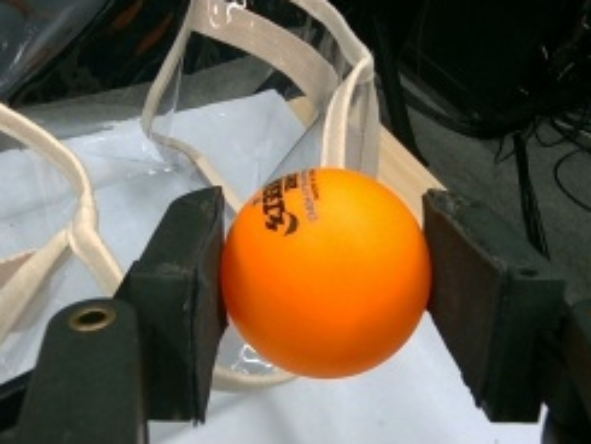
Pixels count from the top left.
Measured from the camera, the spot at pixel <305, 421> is 32.5 cm away.
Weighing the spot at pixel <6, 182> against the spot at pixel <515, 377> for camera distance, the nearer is the spot at pixel <515, 377>.
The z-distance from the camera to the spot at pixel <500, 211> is 142.1 cm.
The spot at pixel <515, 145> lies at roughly 160.9 cm from the camera.
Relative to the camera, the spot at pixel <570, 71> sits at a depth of 172.6 cm.
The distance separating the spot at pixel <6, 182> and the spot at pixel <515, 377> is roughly 41.3 cm.
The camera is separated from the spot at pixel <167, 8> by 33.4 cm.
